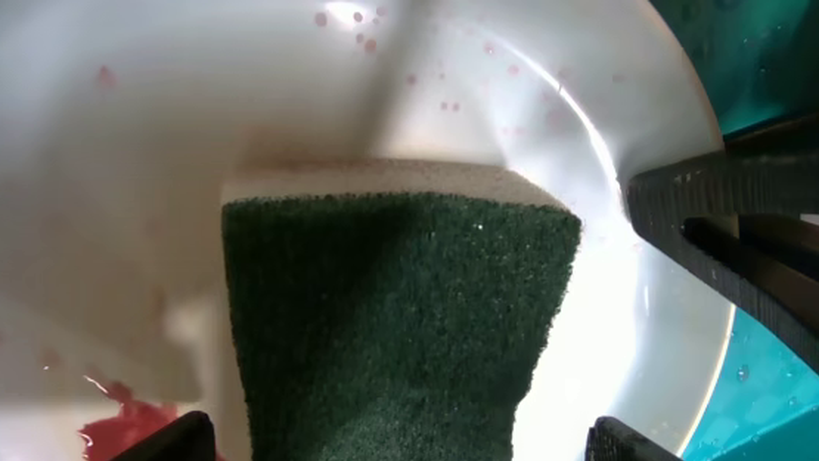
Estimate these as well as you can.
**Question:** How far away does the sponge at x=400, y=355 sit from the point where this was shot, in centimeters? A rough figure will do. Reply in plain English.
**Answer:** Relative to the camera, the sponge at x=400, y=355 sits at a depth of 8 cm.

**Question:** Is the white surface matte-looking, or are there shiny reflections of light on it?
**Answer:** Shiny, with bright reflections

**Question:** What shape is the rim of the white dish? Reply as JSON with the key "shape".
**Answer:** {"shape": "round"}

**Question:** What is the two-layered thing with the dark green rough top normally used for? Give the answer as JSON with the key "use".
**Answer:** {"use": "scrubbing and washing dishes"}

